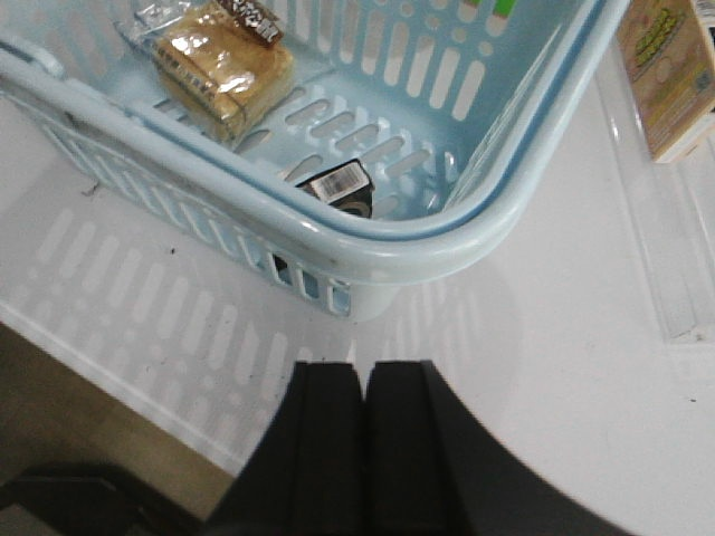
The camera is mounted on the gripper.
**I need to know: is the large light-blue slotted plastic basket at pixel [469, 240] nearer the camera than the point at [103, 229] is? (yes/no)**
yes

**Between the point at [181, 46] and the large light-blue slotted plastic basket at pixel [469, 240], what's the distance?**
27.5 cm

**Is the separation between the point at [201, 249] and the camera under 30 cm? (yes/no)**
no

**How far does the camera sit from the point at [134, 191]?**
34.2 cm

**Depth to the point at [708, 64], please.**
36.6 cm

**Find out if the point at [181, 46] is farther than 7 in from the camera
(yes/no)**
yes

